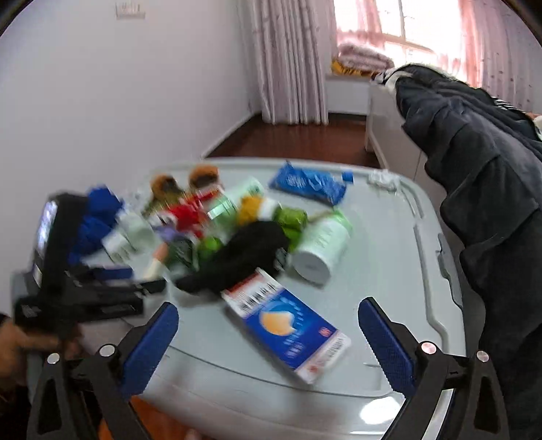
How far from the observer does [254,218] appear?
0.267 m

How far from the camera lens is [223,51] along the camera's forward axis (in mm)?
1237

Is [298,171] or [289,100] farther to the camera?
[289,100]

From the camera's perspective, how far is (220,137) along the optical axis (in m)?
1.411

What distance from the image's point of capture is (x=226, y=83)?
1.373 metres

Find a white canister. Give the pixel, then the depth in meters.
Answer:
[323, 250], 0.216 meters

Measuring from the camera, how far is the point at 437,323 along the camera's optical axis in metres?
0.166

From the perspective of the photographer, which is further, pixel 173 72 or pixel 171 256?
pixel 173 72

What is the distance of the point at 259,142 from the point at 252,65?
2.507 ft

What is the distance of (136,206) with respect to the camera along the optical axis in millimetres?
414

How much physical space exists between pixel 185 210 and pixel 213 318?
6.50 inches

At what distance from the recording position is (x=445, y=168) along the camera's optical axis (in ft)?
1.007

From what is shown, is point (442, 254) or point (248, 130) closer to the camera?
point (442, 254)

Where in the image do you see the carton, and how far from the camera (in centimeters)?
(288,334), 16.5 centimeters

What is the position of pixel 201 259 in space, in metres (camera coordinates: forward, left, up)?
(0.265, 0.086, -0.048)

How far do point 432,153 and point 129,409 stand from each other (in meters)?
0.519

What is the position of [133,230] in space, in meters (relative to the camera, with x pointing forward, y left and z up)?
(0.293, 0.208, -0.012)

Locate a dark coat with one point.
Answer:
(484,206)

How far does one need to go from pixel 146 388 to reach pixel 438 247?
1.265 feet

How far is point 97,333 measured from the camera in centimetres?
19.4
